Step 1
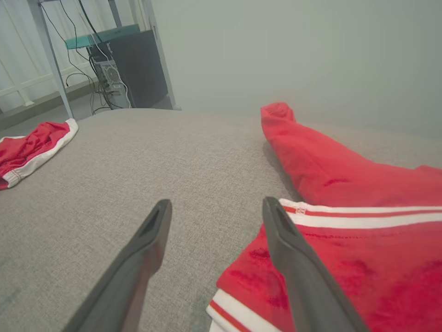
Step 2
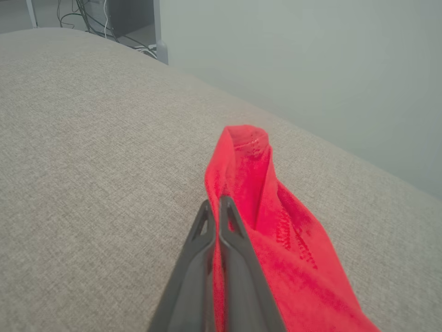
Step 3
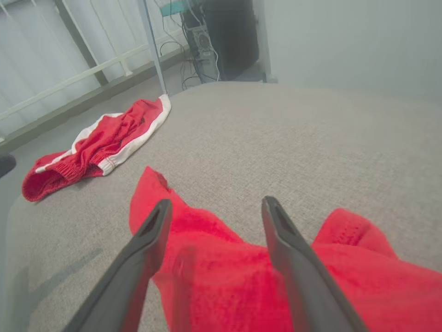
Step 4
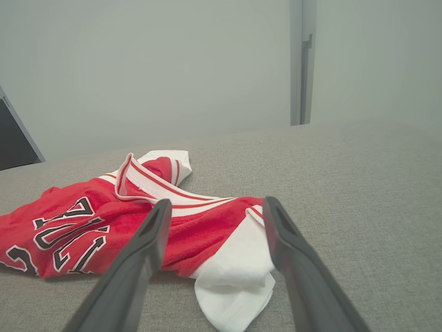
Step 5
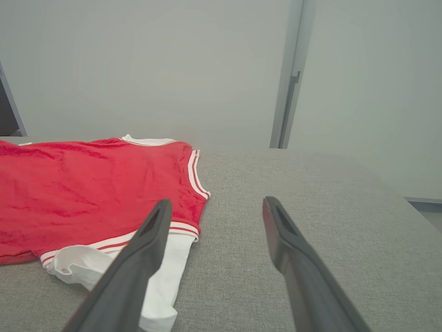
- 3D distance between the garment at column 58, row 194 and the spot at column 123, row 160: 11.7 cm
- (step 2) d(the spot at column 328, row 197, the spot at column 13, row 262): 18.9 cm
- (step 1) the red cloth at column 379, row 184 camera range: 13.6 cm
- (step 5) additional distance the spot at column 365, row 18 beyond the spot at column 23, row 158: 27.7 cm
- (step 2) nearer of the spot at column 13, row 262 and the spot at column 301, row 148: the spot at column 13, row 262
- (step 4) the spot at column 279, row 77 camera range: 71.0 cm
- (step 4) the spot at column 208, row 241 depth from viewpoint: 17.0 cm
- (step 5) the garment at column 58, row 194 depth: 29.9 cm
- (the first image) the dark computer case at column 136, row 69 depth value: 135.5 cm
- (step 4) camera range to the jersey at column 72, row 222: 21.2 cm
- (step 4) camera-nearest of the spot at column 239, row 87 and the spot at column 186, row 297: the spot at column 186, row 297
